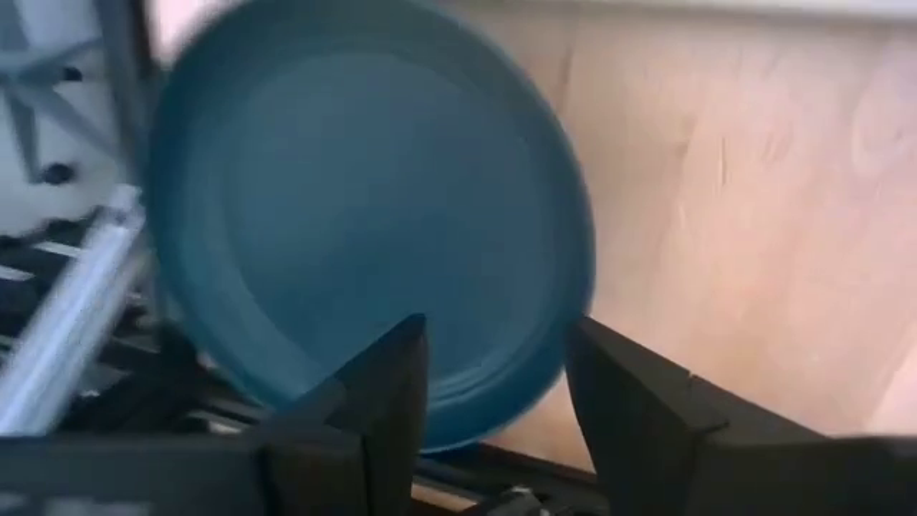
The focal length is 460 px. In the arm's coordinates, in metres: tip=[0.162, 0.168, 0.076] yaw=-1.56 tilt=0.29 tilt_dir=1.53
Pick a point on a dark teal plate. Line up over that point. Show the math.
Dark teal plate: pixel (364, 215)
Going straight down, the gripper lands at: (541, 241)
Gap right in the picture: about -0.074 m
Gap up in the picture: about 0.004 m
Picture right, in the arm's axes = (cos(yaw), sin(yaw)) = (cos(-1.56), sin(-1.56)) = (0.011, -1.000)
Picture up, in the arm's axes = (-sin(yaw), cos(yaw)) = (1.000, 0.011)
Move = gap right * picture right + gap up * picture up = -0.074 * (0.011, -1.000) + 0.004 * (1.000, 0.011) = (0.003, 0.074) m
Target = tip + move = (0.162, 0.168) + (0.003, 0.074) = (0.165, 0.242) m
Distance to move = sqrt(0.003^2 + 0.074^2) = 0.074 m
Lined up to begin with (within 0.02 m)? 0.074 >= 0.02, so no
